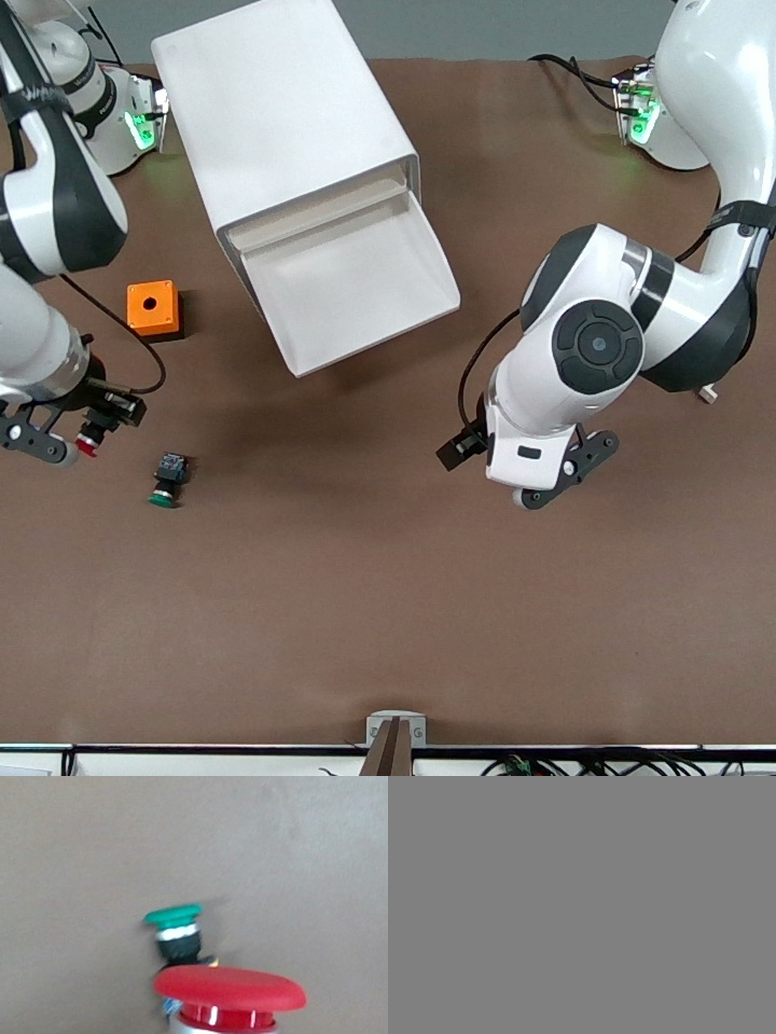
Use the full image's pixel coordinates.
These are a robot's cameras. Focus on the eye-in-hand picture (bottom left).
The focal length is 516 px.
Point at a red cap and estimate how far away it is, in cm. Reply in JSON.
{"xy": [229, 990], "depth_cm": 12.5}
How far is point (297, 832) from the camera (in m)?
0.350
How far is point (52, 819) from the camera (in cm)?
34.3
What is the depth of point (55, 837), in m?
0.345
